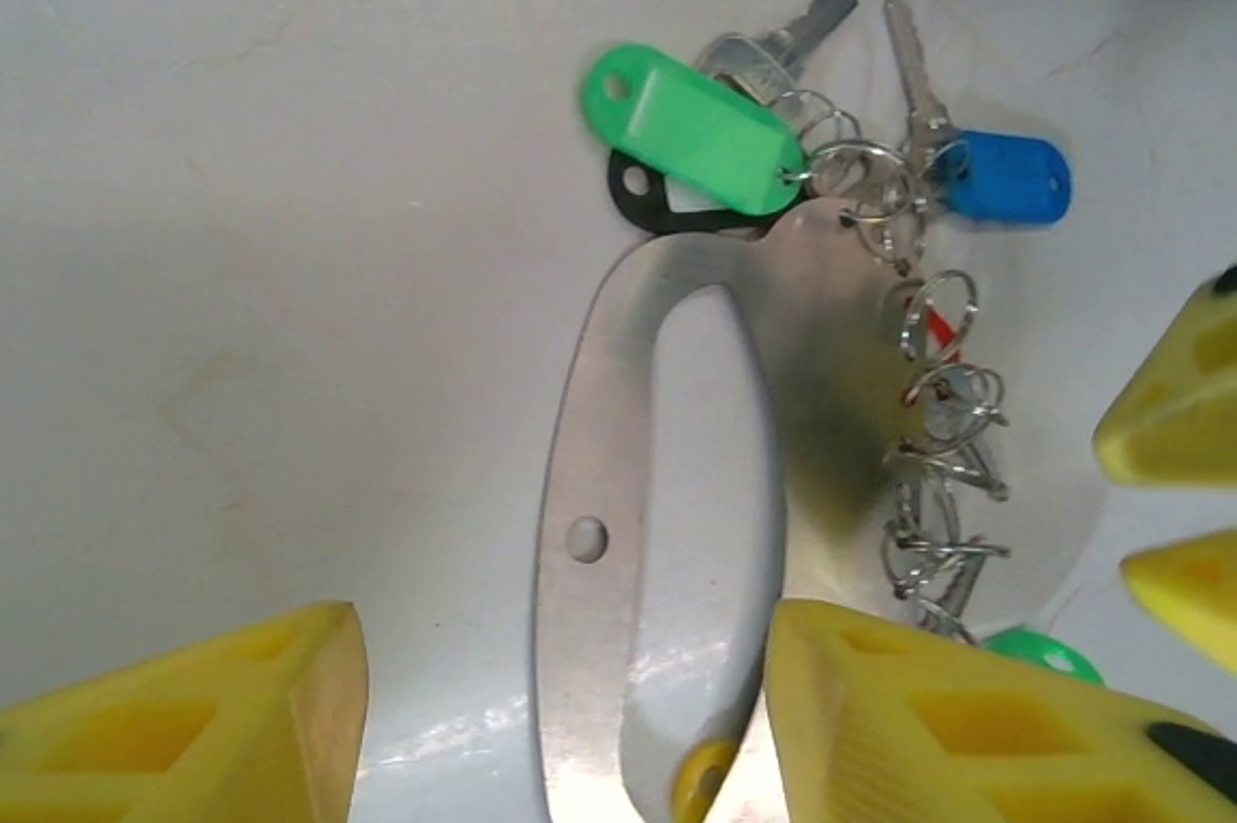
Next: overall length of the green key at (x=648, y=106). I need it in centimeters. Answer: 4.4 centimeters
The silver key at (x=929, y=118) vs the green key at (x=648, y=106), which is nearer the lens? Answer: the green key
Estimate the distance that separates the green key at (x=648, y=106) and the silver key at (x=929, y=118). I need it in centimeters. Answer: 8.1 centimeters
